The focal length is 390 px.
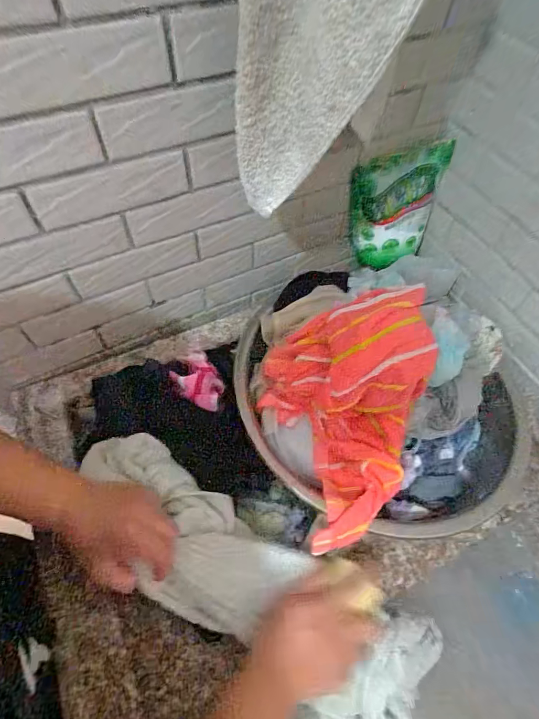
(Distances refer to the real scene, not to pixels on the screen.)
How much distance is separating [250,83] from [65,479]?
15.57 inches

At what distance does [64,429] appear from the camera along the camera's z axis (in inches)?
19.34

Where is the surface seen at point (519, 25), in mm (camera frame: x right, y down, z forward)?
(268, -357, 418)

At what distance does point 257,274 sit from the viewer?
58.4 cm

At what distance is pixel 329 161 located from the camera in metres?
0.467

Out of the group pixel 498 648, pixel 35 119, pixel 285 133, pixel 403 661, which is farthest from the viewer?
pixel 498 648

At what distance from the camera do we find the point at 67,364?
51.8 cm

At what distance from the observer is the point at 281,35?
0.959 feet

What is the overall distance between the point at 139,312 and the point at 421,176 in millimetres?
431

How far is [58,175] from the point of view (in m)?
0.340

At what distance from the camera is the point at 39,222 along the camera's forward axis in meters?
0.363

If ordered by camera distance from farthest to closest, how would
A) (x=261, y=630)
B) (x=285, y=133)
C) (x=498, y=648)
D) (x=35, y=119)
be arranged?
(x=498, y=648)
(x=261, y=630)
(x=285, y=133)
(x=35, y=119)

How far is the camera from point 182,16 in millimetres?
300

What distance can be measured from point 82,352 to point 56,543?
24.4cm

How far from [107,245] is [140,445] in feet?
0.711

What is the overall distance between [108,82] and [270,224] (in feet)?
0.815

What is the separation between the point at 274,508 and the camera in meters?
0.476

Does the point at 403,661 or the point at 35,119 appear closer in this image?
the point at 35,119

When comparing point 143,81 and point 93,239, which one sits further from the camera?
point 93,239

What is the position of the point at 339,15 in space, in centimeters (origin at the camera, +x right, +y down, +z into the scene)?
(4.6, -22.6, 25.8)

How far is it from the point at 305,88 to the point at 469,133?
32.0cm

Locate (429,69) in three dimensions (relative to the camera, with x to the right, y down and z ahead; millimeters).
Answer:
(188, -341, 461)

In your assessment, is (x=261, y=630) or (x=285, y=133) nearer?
(x=285, y=133)
